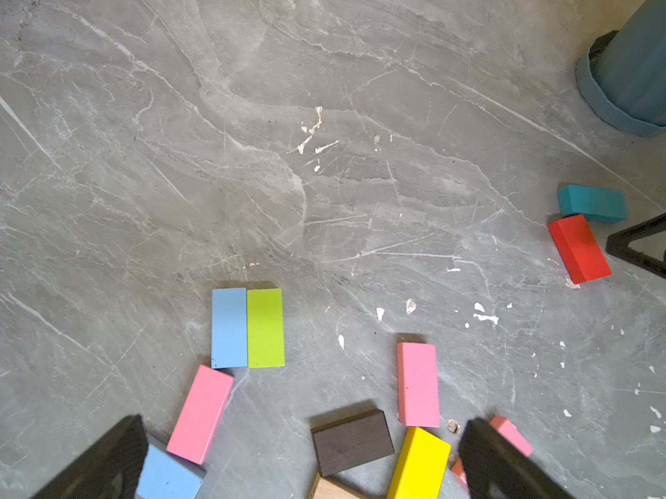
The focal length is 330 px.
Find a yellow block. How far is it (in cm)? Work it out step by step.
Location: (419, 478)
Opposite edges: (395, 473), (441, 485)
Apparent size = sqrt((441 - 395)**2 + (485 - 473)**2) = 48 px
True size ~ 3.6 cm
Depth = focal length * true size / apparent size = 330 * 3.6 / 48 = 24.8 cm
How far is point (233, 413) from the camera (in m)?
0.264
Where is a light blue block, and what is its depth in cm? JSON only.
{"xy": [228, 327], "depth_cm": 26.8}
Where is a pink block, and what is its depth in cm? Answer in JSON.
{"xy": [201, 414], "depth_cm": 24.8}
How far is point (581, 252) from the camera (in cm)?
31.5
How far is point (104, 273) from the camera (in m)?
0.288
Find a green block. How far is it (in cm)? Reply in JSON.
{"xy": [266, 327], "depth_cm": 27.1}
